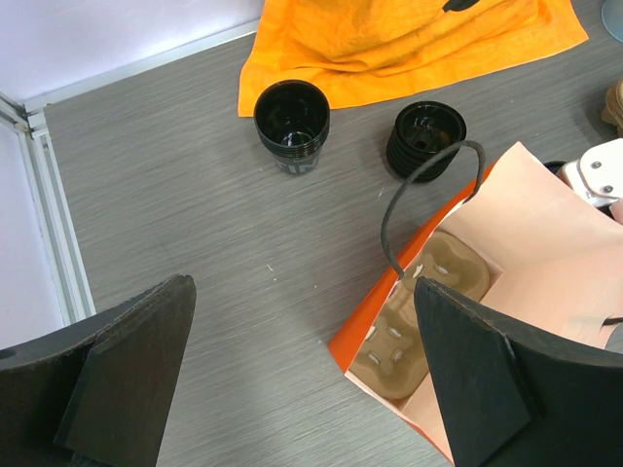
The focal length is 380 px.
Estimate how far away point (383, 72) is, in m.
0.576
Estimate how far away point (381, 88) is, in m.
0.581
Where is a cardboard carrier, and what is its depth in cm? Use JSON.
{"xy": [527, 250], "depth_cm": 36.8}
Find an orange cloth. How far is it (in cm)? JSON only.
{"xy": [366, 51], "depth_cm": 52.3}
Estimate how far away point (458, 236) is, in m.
0.481
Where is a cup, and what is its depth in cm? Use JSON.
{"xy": [290, 114], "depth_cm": 49.5}
